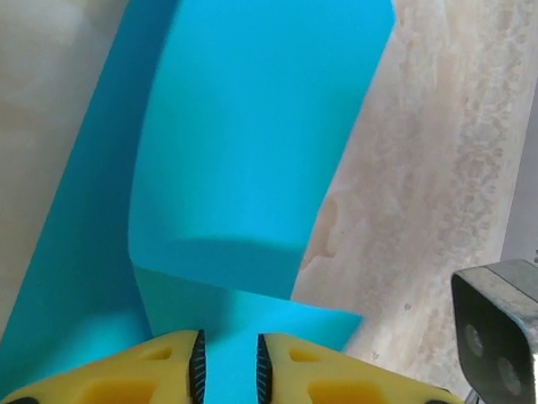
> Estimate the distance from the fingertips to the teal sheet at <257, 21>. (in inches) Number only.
3.3
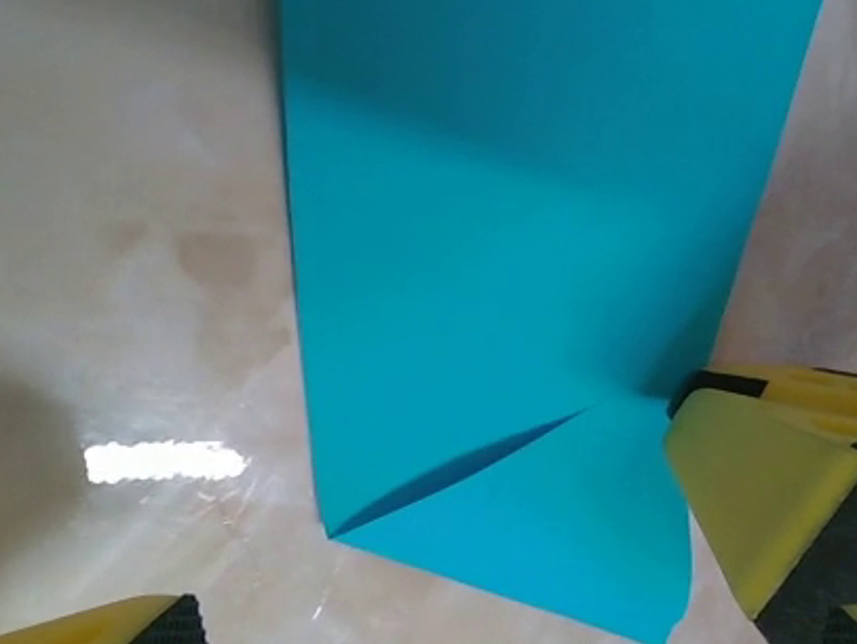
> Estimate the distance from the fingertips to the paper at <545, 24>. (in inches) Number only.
3.2
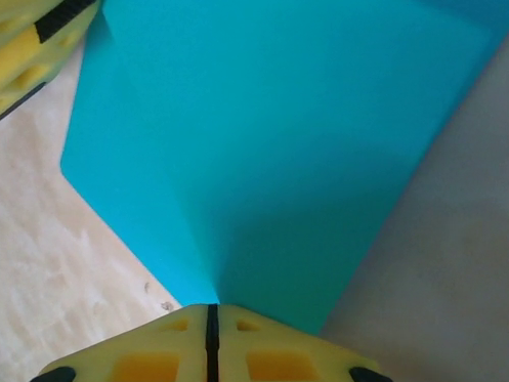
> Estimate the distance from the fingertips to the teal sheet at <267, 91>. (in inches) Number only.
2.1
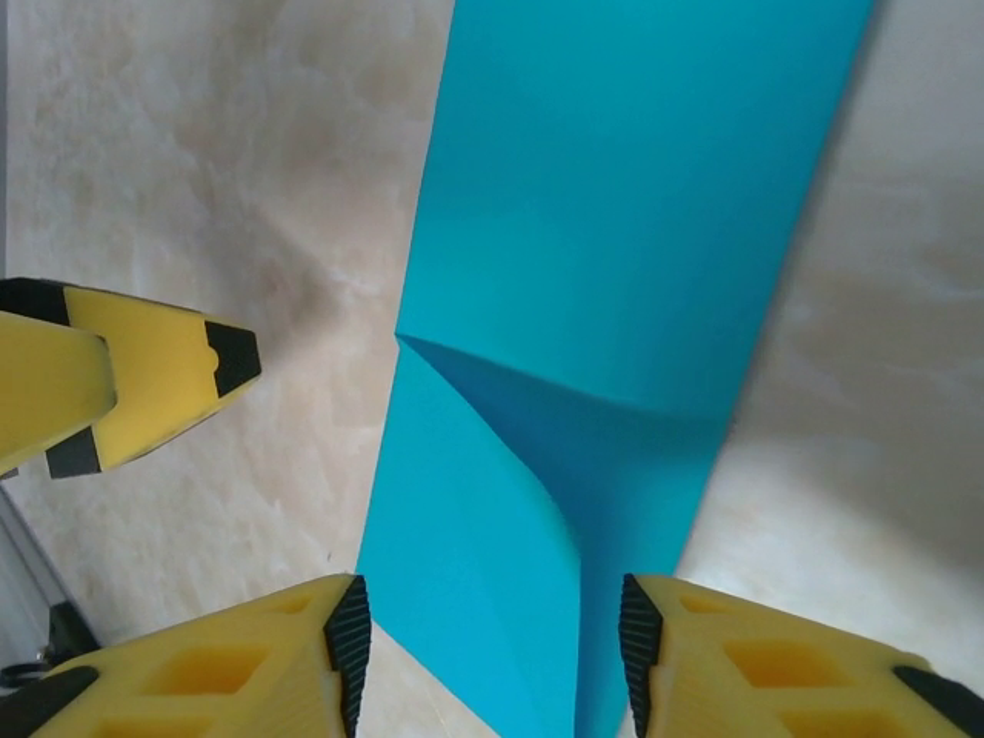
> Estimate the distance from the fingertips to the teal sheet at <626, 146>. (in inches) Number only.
3.9
